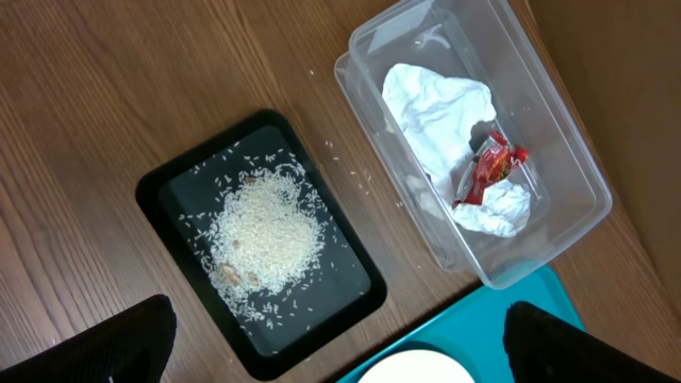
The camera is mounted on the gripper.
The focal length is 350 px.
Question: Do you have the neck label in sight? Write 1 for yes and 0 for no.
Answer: 0

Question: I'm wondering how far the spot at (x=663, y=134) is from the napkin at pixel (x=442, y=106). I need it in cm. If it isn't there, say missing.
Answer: 27 centimetres.

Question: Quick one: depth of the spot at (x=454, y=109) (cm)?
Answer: 43 centimetres.

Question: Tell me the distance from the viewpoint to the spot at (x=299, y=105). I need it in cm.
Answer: 44 centimetres.

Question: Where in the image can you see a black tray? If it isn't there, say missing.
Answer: (x=187, y=197)

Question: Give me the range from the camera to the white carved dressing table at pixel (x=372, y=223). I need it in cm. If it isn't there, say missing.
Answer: missing

